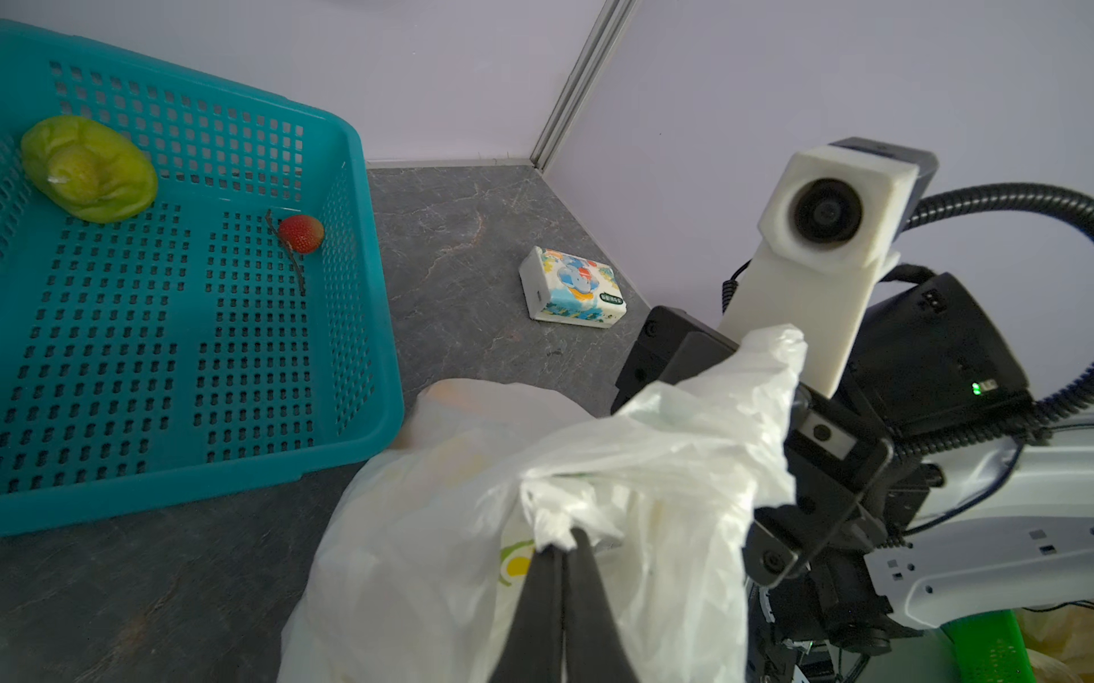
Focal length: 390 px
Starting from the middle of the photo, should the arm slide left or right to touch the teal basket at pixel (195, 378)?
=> left
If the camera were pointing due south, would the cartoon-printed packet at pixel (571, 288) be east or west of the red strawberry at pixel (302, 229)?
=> west
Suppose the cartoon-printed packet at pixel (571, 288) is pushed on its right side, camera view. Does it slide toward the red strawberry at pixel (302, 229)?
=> yes
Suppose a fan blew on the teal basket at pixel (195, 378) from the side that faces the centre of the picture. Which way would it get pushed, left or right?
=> left
